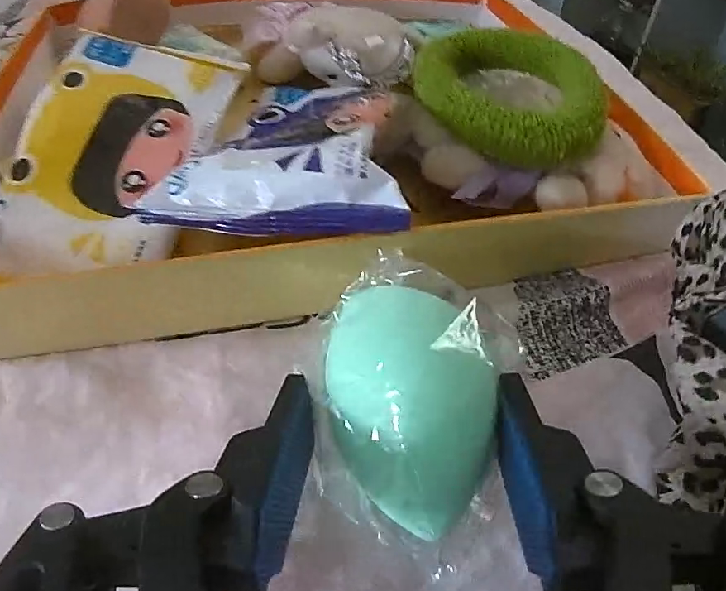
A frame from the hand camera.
Input: Compute the depth of the spot at (x=541, y=410) in camera coordinates.
Output: It's 14.4 cm away.
Input: Less than 30 cm between the lens and the spot at (x=167, y=328)? True or false?
Output: true
Input: Which is the closer of the two, the spot at (x=246, y=442) or the orange-rimmed cardboard box seen at (x=279, y=291)?
Output: The spot at (x=246, y=442) is closer.
Input: Find a blue-white pouch. Give the pixel, then the depth in cm.
Output: (x=279, y=184), 13.1 cm
